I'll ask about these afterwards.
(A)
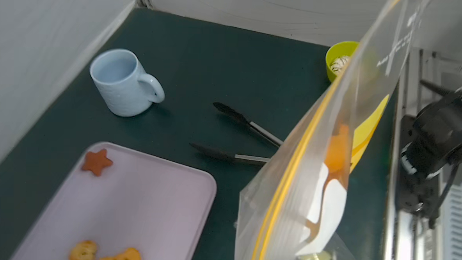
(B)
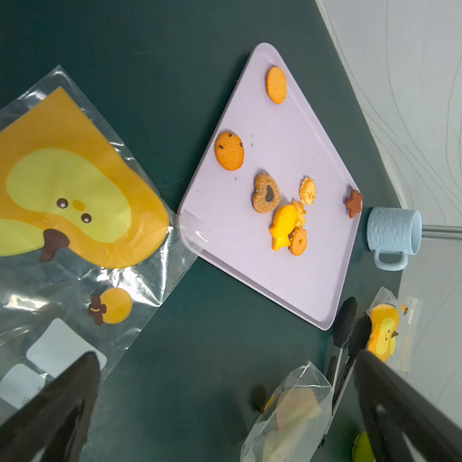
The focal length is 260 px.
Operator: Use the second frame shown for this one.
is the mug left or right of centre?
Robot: Right.
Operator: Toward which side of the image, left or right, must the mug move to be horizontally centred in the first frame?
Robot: Right.
